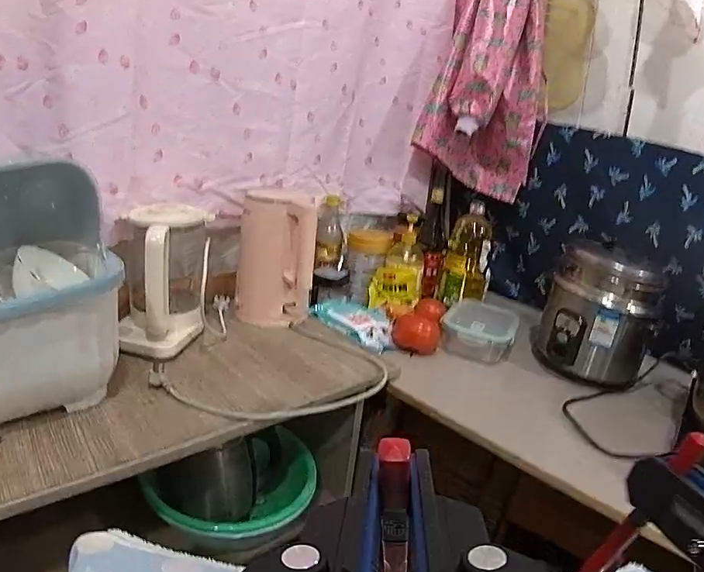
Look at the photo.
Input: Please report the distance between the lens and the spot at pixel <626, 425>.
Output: 732 millimetres
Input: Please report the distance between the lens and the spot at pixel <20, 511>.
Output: 386 millimetres
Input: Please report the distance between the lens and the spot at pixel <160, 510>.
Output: 692 millimetres
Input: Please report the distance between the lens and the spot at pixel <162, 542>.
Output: 687 millimetres
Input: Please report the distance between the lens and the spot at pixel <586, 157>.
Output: 1051 millimetres
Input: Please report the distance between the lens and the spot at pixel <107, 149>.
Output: 687 millimetres
